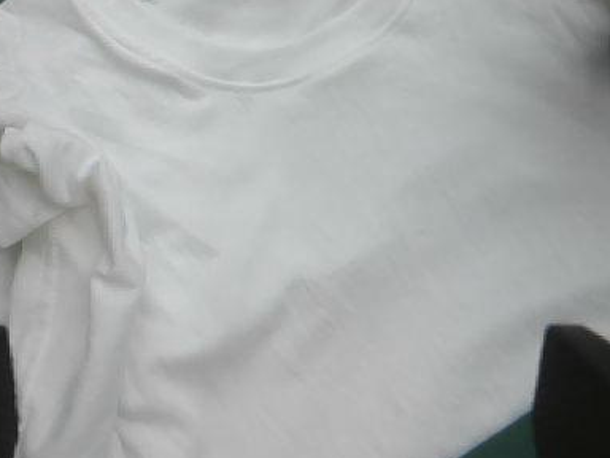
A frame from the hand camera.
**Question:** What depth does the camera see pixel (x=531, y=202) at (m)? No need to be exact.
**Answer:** The distance from the camera to pixel (x=531, y=202) is 0.39 m.

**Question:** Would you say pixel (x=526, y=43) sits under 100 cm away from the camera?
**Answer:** Yes.

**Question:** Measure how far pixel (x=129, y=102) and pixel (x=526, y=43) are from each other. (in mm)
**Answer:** Measured point to point, pixel (x=129, y=102) and pixel (x=526, y=43) are 201 mm apart.

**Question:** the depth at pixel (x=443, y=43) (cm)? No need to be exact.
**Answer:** From where the picture was taken, pixel (x=443, y=43) is about 39 cm away.

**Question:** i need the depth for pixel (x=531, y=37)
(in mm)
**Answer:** The distance between the lens and pixel (x=531, y=37) is 399 mm.

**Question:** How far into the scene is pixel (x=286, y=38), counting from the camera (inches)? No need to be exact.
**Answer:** From the lens, pixel (x=286, y=38) is about 15 in away.

